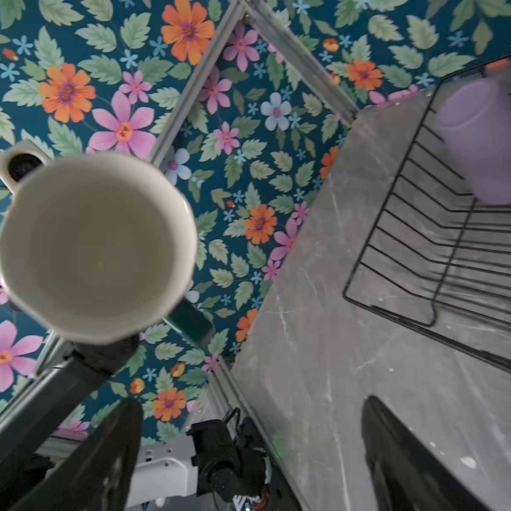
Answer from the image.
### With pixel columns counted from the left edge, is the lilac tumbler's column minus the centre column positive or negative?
positive

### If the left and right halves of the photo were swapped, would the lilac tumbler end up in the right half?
no

